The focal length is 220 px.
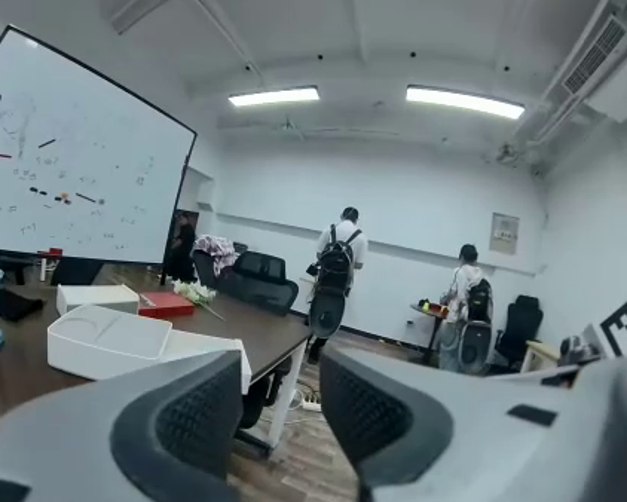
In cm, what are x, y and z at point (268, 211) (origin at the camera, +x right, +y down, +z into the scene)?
(-76.4, -67.3, 372.0)

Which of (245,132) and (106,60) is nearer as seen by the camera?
(106,60)

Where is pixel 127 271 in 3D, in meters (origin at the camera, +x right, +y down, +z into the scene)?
(-3.311, 0.415, 3.197)

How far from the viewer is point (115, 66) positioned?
165.1 centimetres

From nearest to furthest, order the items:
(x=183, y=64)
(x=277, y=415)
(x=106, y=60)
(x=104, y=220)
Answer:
(x=104, y=220) → (x=277, y=415) → (x=106, y=60) → (x=183, y=64)

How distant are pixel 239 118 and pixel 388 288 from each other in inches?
152.79

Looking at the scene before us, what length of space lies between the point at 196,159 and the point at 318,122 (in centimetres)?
221.2

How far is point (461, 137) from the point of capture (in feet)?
9.440

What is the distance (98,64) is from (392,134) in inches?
164.03

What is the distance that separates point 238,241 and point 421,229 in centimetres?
300.4

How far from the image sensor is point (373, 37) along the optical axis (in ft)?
6.009

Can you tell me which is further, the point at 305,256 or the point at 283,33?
the point at 305,256

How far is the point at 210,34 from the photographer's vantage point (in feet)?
6.250

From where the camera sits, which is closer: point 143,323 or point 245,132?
point 143,323

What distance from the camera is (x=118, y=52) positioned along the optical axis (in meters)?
1.597

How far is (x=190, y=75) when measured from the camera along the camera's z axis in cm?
261.0

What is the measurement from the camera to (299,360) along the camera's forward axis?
104.0cm

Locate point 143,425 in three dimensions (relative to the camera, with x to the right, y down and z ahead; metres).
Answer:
(-0.043, 0.048, 0.041)

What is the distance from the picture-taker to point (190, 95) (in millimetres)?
2914

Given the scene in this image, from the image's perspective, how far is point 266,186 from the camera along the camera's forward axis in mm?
3751

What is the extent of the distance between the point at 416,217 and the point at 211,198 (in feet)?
11.701

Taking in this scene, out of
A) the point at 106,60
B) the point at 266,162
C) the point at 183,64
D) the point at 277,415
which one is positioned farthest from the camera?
the point at 266,162

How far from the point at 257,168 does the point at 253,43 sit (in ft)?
6.807
